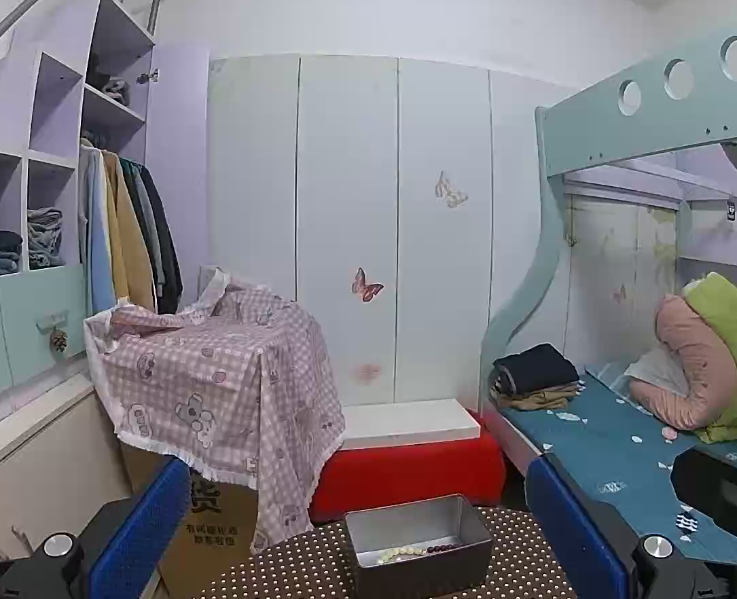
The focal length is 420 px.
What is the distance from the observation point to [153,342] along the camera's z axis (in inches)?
37.17

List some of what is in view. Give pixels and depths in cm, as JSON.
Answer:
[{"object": "grey metal tray", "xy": [418, 572], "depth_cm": 34.4}]

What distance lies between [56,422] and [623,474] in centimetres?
147.0

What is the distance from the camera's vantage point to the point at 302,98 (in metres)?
1.559

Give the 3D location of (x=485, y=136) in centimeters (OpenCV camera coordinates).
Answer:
(49.4, -70.0, 165.2)

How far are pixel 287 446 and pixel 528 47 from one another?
1943 mm

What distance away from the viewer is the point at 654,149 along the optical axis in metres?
0.962

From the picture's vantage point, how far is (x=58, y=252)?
956 millimetres

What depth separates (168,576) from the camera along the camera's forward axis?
0.979 metres

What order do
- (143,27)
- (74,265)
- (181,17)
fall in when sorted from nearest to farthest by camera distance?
(74,265) < (143,27) < (181,17)

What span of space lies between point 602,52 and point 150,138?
2168mm

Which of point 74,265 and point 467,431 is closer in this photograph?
point 74,265

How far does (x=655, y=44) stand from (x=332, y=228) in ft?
7.201

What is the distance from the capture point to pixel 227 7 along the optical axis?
1.455 metres

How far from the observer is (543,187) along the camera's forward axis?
167.9cm

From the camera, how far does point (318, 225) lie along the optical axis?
163.3cm

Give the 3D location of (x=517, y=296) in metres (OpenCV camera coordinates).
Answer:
(0.641, -0.022, 1.730)

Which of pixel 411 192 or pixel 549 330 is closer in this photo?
pixel 411 192
